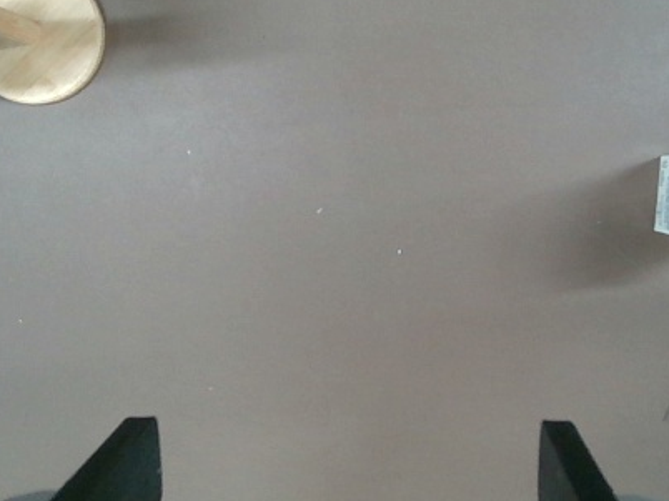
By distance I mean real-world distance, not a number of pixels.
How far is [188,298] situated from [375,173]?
211 millimetres

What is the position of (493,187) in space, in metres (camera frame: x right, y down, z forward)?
(0.147, -0.059, 0.586)

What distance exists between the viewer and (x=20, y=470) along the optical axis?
662 millimetres

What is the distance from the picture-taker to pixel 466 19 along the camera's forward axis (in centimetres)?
56.7

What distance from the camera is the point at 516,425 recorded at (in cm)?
61.6

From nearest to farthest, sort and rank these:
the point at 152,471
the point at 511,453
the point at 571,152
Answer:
the point at 152,471, the point at 571,152, the point at 511,453

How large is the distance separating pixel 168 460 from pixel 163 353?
0.347 ft

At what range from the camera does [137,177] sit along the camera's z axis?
611 millimetres

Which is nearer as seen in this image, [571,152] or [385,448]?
[571,152]

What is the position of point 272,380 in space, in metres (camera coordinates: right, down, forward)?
(-0.058, 0.123, 0.629)

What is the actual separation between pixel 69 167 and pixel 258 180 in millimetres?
177

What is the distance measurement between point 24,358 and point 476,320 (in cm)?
43.2

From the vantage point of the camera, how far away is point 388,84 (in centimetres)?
58.1

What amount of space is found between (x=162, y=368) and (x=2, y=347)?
0.154m

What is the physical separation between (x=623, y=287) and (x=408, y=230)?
210mm

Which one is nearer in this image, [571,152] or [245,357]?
[571,152]

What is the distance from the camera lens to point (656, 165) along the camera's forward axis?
57.1 centimetres

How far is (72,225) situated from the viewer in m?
0.623

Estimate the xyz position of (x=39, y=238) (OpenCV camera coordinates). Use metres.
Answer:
(-0.275, -0.012, 0.627)

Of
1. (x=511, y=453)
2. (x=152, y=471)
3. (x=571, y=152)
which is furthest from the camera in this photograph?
(x=511, y=453)

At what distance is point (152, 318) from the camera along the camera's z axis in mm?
629

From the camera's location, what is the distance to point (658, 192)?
0.572 metres

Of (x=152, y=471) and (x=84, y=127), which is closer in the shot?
(x=152, y=471)
